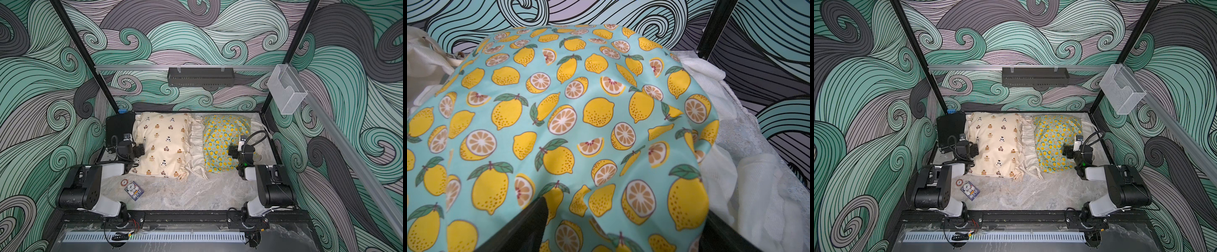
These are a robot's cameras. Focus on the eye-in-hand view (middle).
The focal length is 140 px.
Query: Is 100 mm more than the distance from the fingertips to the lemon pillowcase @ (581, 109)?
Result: Yes
